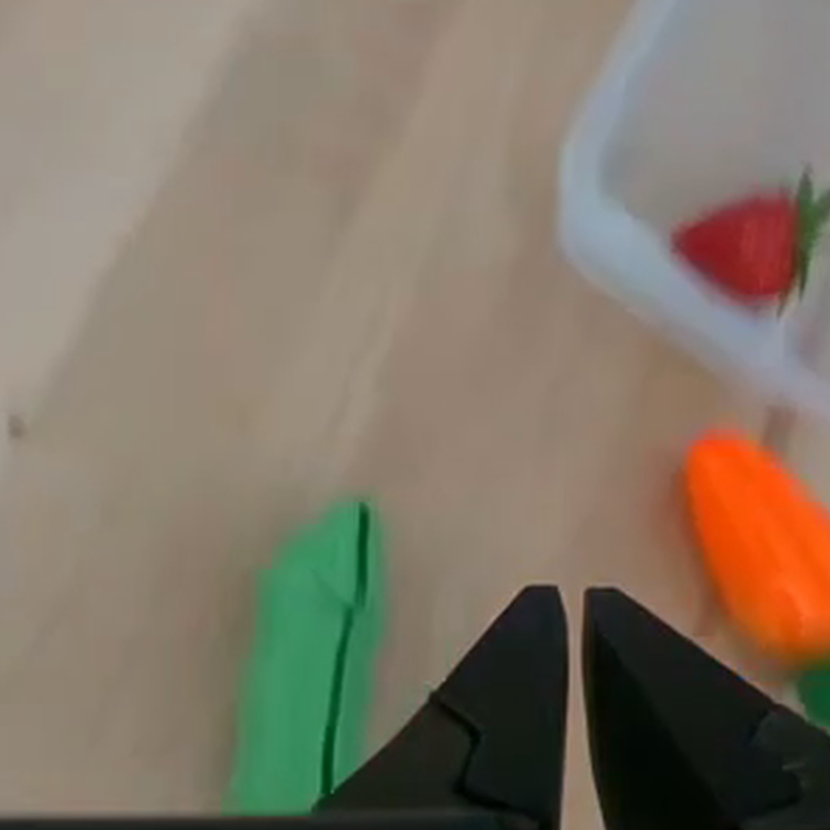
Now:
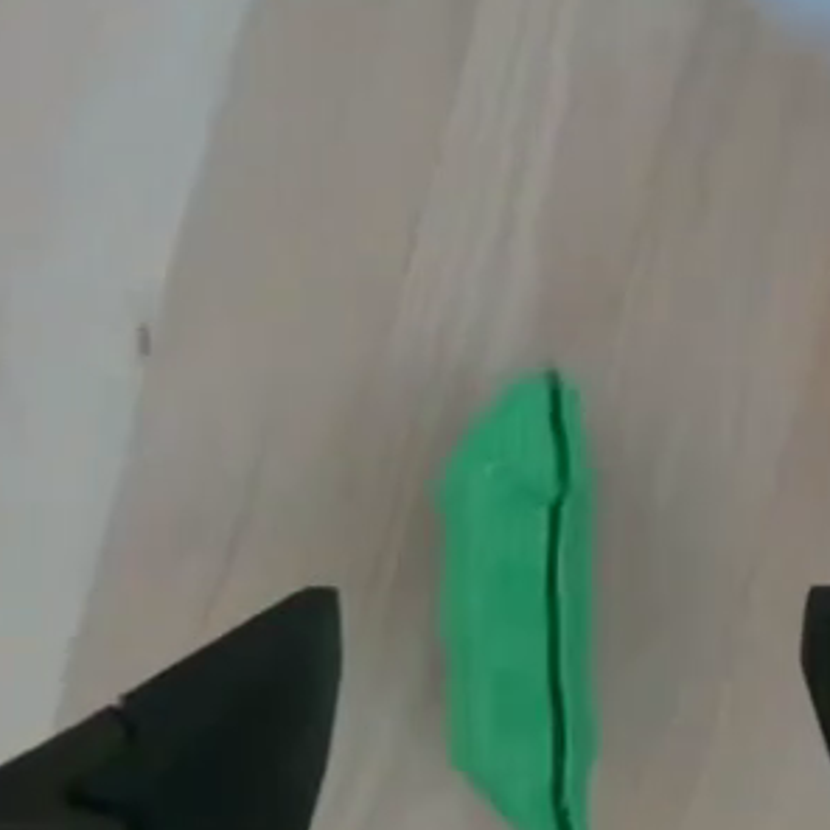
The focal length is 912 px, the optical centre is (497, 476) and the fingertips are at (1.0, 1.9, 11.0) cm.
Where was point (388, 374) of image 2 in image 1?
[232, 491]
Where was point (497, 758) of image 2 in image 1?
[266, 804]
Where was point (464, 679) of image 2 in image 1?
[251, 745]
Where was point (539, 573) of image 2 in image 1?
[330, 663]
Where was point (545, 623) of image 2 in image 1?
[327, 707]
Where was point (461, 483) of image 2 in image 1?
[278, 581]
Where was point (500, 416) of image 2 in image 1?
[319, 532]
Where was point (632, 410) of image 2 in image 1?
[426, 547]
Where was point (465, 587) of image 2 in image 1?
[264, 669]
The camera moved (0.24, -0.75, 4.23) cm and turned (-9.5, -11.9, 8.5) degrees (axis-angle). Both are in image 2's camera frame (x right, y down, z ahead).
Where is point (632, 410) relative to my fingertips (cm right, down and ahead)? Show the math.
Match in image 1: (426, 547)
Lens distortion: small, but the parallax is too slight for a reliable depth
Estimated depth ≈ 20.1 cm
Right of the camera = (x - centre x) * depth / focal length = (632 - 497) * 20.1 / 912 = 3.0 cm
Down from the camera = (y - centre y) * depth / focal length = (410 - 476) * 20.1 / 912 = -1.5 cm
Offset = (right, down, depth) - fingertips = (3.0, -1.5, 20.1) - (1.0, 1.9, 11.0) = (2.0, -3.4, 9.1) cm
Between the fingers? no
